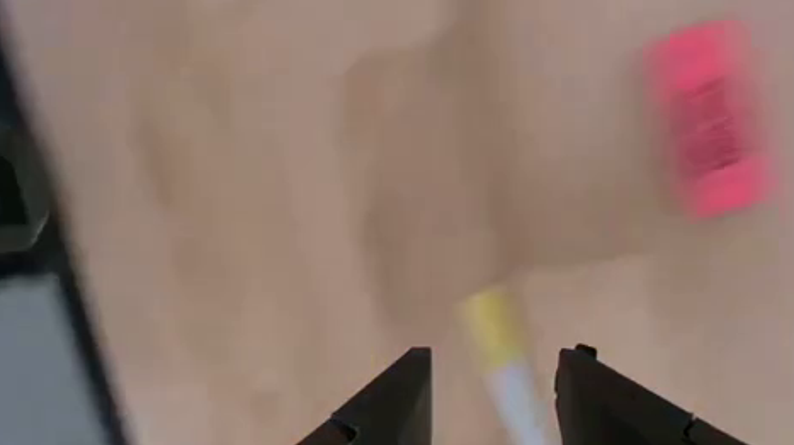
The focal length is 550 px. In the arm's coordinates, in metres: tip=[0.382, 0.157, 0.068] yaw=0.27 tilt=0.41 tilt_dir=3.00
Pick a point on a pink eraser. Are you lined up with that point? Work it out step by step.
Pink eraser: at (708, 118)
Where the gripper would land: (566, 291)
Offset right in the image ≈ 0.037 m
Offset up in the image ≈ 0.052 m
Image right, in the arm's axes = (cos(yaw), sin(yaw)) = (cos(0.27), sin(0.27)) = (0.964, 0.267)
Image up, in the arm's axes = (-sin(yaw), cos(yaw)) = (-0.267, 0.964)
Move = offset right · image right + offset up · image up = 0.037 · (0.964, 0.267) + 0.052 · (-0.267, 0.964) = (0.022, 0.060) m
Target = tip + move = (0.382, 0.157) + (0.022, 0.060) = (0.404, 0.217) m
Distance to move = √(0.022² + 0.060²) = 0.064 m
Lined up (within 0.02 m)? 0.064 ≥ 0.02, so no
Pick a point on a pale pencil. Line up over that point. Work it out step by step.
Pale pencil: at (516, 411)
Where the gripper would land: (566, 291)
Offset right in the image ≈ -0.015 m
Offset up in the image ≈ -0.044 m
Image right, in the arm's axes = (cos(yaw), sin(yaw)) = (cos(0.27), sin(0.27)) = (0.964, 0.267)
Image up, in the arm's axes = (-sin(yaw), cos(yaw)) = (-0.267, 0.964)
Move = offset right · image right + offset up · image up = -0.015 · (0.964, 0.267) + (-0.044) · (-0.267, 0.964) = (-0.003, -0.046) m
Target = tip + move = (0.382, 0.157) + (-0.003, -0.046) = (0.379, 0.111) m
Distance to move = √((-0.003)² + (-0.046)²) = 0.046 m
Lined up before moving (within 0.02 m)? 0.046 ≥ 0.02, so no
